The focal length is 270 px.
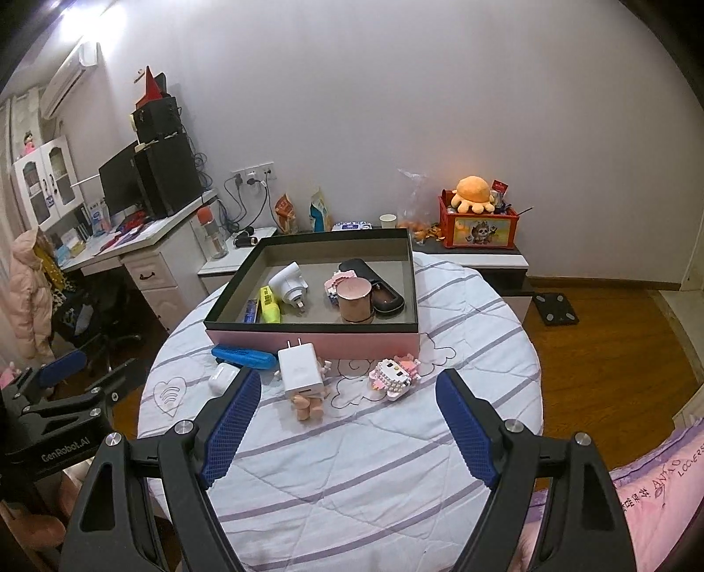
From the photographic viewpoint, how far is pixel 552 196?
1013 millimetres

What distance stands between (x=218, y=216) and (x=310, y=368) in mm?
1346

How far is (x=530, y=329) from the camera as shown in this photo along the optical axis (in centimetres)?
115.5

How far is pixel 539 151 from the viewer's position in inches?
35.07

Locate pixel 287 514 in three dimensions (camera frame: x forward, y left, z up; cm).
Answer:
(19.1, 5.5, -19.7)

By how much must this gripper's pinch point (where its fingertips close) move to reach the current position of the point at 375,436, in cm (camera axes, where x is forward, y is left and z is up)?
(12.0, -2.7, -9.9)

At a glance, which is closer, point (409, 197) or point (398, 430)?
point (398, 430)

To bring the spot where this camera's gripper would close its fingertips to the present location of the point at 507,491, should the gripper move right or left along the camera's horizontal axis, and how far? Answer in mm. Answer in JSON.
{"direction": "right", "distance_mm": 39}

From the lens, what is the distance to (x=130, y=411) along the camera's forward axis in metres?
1.078

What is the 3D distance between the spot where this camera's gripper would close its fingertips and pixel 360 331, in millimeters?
171

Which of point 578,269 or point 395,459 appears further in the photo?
point 578,269

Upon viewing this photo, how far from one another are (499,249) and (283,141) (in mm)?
1092

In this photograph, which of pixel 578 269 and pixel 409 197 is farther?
pixel 578 269

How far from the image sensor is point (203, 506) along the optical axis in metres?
0.044

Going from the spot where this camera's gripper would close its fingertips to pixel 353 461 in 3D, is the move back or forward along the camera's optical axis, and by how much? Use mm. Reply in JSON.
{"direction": "forward", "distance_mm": 102}

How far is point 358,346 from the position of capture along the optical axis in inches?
12.35

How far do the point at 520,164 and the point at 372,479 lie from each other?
53.52 inches

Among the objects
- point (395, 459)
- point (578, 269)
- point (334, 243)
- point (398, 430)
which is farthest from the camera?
point (578, 269)

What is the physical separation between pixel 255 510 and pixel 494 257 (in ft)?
3.679

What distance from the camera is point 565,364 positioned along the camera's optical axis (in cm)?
95.6

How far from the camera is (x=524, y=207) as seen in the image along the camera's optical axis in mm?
1091

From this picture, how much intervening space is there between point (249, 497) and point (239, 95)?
56.50 inches

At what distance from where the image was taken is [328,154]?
110.8 cm

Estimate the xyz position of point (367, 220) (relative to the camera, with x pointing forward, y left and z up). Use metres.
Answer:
(1.298, -0.100, 0.403)

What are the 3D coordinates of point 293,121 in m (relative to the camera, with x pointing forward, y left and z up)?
(1.018, 0.240, 0.815)

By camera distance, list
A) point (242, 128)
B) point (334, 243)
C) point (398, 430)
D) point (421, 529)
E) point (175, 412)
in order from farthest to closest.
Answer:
point (242, 128)
point (334, 243)
point (175, 412)
point (398, 430)
point (421, 529)

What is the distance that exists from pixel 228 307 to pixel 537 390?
44.4cm
